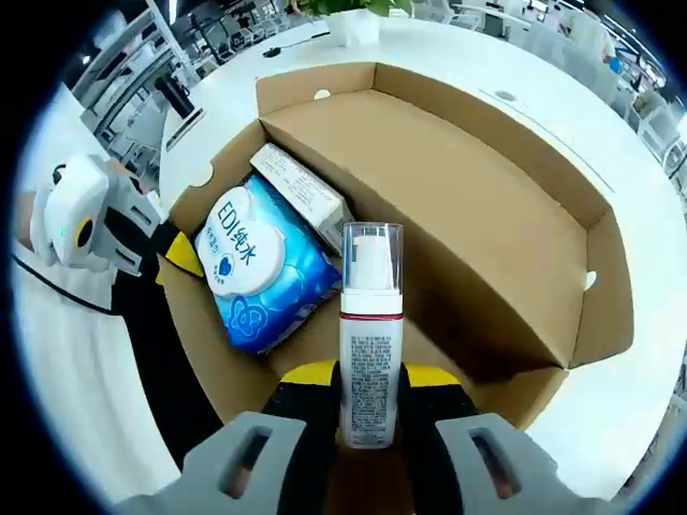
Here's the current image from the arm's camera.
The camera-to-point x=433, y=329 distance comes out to 169mm.
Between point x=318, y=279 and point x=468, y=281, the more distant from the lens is point x=318, y=279.
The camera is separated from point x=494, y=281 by 88mm.
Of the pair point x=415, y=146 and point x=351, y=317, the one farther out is point x=415, y=146.
